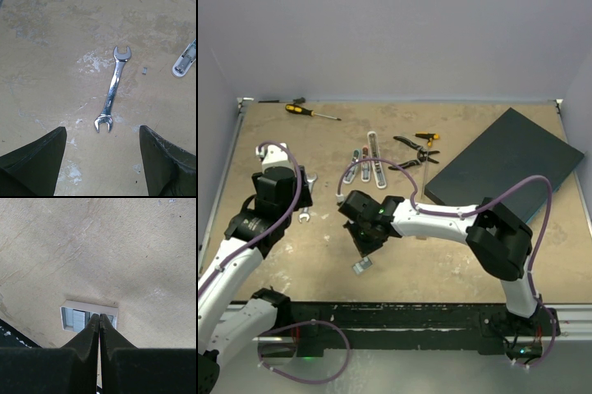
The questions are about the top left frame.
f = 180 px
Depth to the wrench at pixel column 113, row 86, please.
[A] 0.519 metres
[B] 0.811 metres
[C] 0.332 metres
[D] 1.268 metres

[C]

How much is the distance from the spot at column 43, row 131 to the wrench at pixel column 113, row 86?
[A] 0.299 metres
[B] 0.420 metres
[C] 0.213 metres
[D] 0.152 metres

[D]

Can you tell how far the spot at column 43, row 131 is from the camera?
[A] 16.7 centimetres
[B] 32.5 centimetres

[B]

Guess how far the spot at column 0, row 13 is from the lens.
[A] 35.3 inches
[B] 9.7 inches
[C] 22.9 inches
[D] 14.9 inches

[D]

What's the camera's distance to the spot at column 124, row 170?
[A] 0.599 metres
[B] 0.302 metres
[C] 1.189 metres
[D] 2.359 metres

[B]

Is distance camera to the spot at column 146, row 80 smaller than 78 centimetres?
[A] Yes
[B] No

[A]

